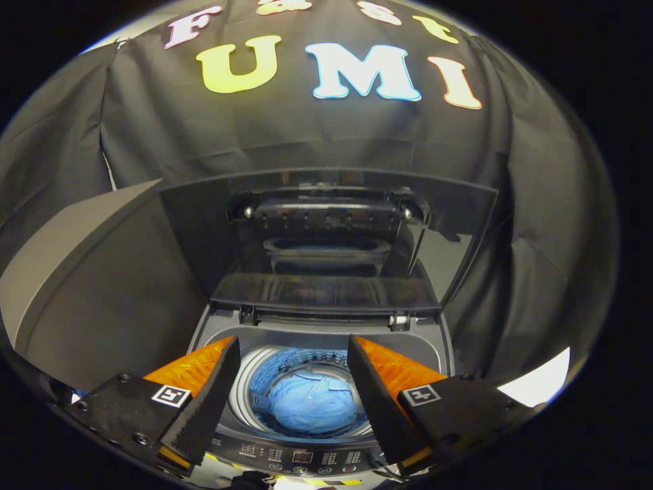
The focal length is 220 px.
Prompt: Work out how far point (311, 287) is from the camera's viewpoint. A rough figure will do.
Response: 284 millimetres.

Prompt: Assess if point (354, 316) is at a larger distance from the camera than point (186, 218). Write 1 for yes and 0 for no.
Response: 1

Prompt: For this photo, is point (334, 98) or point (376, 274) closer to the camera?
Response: Point (376, 274).

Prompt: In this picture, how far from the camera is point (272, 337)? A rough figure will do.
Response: 278 millimetres.

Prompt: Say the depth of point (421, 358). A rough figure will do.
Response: 259 millimetres.

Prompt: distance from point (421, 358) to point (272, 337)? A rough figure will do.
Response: 219 millimetres.

